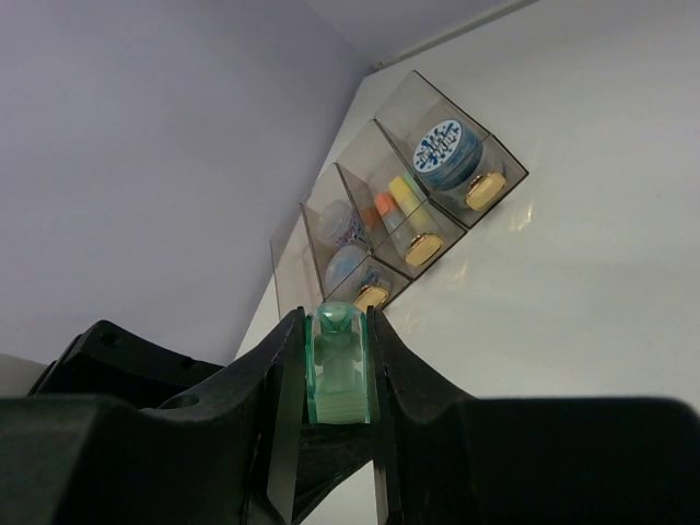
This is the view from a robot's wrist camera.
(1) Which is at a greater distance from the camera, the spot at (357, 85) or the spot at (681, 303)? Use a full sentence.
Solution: Of the spot at (357, 85) and the spot at (681, 303), the one farther from the camera is the spot at (357, 85).
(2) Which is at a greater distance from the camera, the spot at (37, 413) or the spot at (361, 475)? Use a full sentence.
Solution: Of the spot at (37, 413) and the spot at (361, 475), the one farther from the camera is the spot at (361, 475).
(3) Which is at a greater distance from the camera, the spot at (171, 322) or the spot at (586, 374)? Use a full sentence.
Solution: Of the spot at (171, 322) and the spot at (586, 374), the one farther from the camera is the spot at (171, 322).
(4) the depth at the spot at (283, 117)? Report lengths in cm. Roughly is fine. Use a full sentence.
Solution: The camera is separated from the spot at (283, 117) by 74 cm.
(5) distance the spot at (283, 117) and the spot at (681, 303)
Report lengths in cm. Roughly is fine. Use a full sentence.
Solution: The spot at (283, 117) and the spot at (681, 303) sit about 63 cm from each other.
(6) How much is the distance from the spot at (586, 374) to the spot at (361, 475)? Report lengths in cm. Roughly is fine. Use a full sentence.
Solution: Measured point to point, the spot at (586, 374) and the spot at (361, 475) are 22 cm apart.
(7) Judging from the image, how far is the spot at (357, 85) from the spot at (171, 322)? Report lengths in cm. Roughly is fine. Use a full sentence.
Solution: The distance from the spot at (357, 85) to the spot at (171, 322) is 53 cm.
